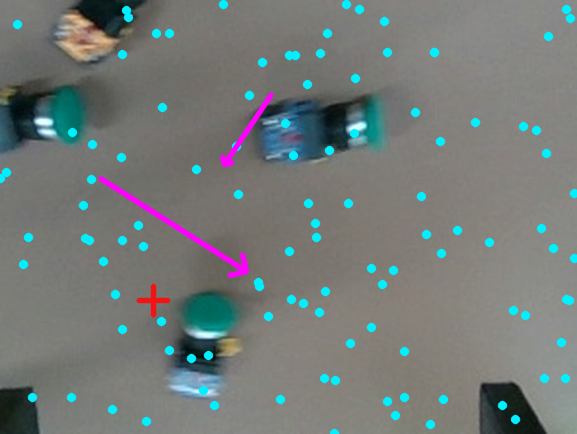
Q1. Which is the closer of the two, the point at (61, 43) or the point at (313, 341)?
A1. point at (61, 43)

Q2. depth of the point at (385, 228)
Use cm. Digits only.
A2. 55.7

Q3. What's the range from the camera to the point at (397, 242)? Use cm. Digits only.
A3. 56.2

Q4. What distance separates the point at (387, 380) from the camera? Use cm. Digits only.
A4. 62.5

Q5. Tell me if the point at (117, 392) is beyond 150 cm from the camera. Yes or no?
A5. no

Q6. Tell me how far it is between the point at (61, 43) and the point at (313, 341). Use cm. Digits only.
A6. 29.7

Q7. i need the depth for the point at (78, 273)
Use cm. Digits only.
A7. 57.2

